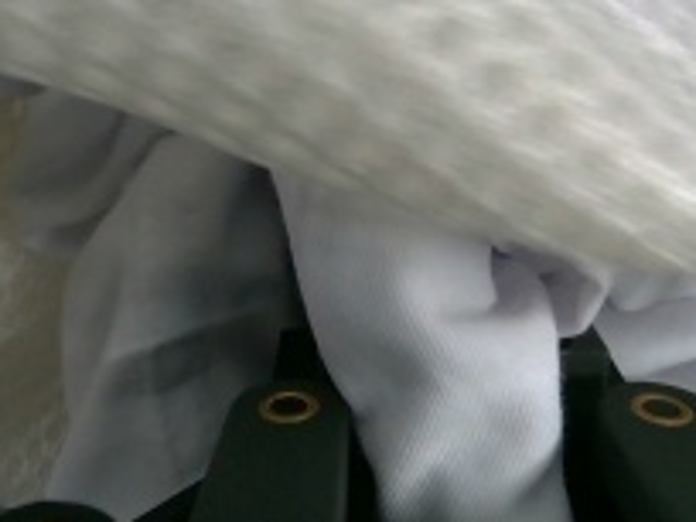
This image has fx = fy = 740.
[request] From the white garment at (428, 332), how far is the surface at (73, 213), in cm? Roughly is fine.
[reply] 5 centimetres
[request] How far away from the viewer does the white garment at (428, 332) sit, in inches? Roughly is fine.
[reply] 3 inches
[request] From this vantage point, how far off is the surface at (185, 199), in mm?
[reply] 87 millimetres
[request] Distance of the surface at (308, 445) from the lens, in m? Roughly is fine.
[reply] 0.07 metres
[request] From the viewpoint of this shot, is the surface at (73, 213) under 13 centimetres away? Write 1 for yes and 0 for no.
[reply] 1
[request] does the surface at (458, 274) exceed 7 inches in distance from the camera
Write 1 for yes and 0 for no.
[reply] 0
